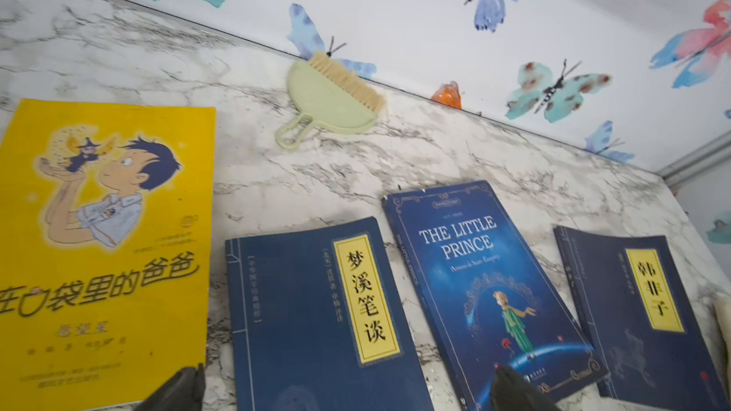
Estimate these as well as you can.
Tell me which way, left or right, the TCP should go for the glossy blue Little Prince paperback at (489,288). That's right.
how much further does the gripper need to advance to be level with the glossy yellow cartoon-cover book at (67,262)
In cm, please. Approx. 8.6 cm.
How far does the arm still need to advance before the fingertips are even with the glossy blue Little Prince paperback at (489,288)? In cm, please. About 15.8 cm.
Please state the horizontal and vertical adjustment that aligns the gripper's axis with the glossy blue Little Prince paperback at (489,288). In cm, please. You'd move 14.6 cm right and 10.6 cm down.
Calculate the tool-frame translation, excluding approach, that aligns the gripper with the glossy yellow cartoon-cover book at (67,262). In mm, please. Move the gripper 168 mm left and 22 mm down.
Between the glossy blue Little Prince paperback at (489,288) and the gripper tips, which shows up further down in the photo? The gripper tips are further down in the photo.
